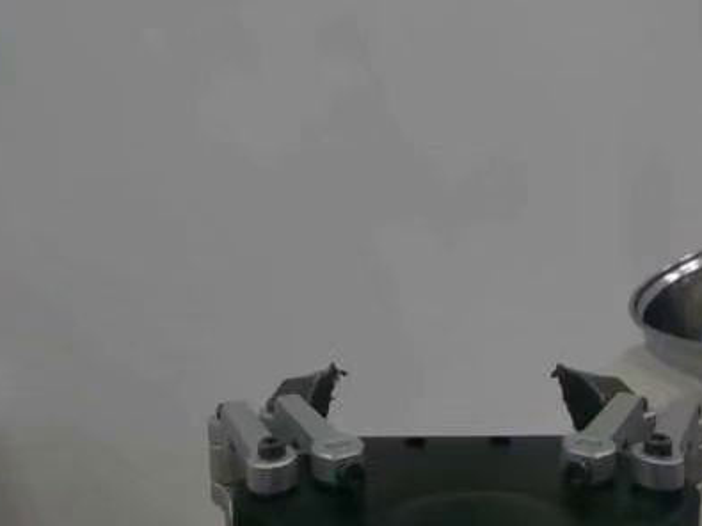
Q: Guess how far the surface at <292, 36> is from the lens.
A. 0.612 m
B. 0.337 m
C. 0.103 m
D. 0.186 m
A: A.
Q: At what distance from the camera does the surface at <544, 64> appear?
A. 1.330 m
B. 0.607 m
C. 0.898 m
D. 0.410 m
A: B.
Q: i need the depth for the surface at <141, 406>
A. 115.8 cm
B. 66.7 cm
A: B.
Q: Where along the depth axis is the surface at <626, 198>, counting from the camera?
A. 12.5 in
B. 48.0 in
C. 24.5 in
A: C.
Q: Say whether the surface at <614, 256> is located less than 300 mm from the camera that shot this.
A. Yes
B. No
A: B.
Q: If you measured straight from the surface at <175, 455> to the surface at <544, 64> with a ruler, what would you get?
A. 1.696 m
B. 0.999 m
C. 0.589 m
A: C.
